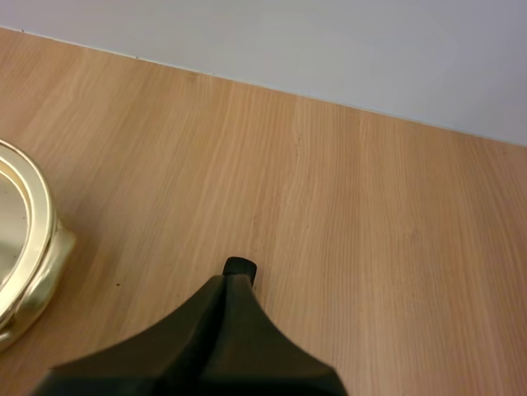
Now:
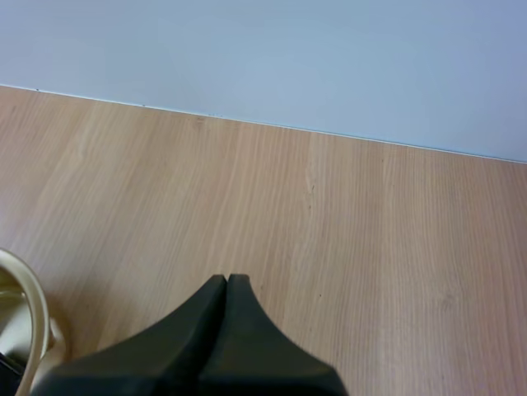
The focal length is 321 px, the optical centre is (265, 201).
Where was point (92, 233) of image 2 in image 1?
[85, 164]
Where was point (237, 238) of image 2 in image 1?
[230, 176]
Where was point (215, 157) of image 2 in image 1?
[208, 108]
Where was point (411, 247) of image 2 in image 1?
[384, 191]
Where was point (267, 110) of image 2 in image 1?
[258, 70]
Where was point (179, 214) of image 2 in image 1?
[174, 152]
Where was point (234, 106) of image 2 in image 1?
[228, 64]
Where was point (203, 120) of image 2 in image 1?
[196, 75]
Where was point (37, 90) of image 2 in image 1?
[22, 31]
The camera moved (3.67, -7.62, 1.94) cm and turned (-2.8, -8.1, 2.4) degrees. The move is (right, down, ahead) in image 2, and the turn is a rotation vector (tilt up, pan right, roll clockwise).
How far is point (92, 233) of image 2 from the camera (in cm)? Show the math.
Same point in image 1: (85, 164)
Lens distortion: small
Corrected for the turn = (85, 164) rotated by (2.8, 8.1, -2.4) degrees = (138, 157)
Parallax in y = 157 - 233 = -76 px
Pixels from centre = 157 - 201 = -44 px
Depth = (focal length × move down - pixels from centre × move ahead) / parallax = (321 × (-7.62) - (-44) × 1.94) / (-76) = (-2446.02 - (-85.36)) / (-76) = -2360.66 / (-76) = 31.1 cm
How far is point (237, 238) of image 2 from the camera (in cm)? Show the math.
Same point in image 1: (230, 176)
Lens distortion: small
Corrected for the turn = (230, 176) rotated by (2.8, 8.1, -2.4) degrees = (274, 161)
Parallax in y = 161 - 238 = -77 px
Pixels from centre = 161 - 201 = -40 px
Depth = (focal length × move down - pixels from centre × move ahead) / parallax = (321 × (-7.62) - (-40) × 1.94) / (-77) = (-2446.02 - (-77.6)) / (-77) = -2368.42 / (-77) = 30.8 cm
